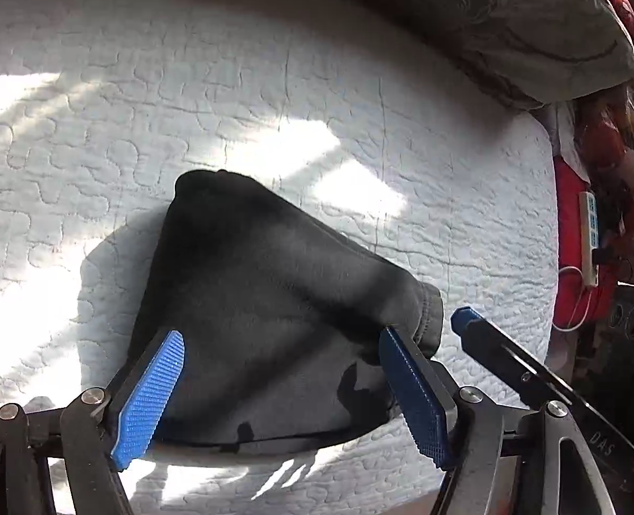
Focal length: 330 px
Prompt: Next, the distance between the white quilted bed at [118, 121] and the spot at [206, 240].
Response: ~5.6 in.

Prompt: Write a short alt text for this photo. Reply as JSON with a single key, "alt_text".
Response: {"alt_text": "Folded dark garment between the blue-tipped jaws of grippers, with patches of sunlight around it"}

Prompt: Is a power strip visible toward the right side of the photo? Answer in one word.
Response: Yes

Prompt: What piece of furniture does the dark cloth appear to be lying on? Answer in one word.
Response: Bed

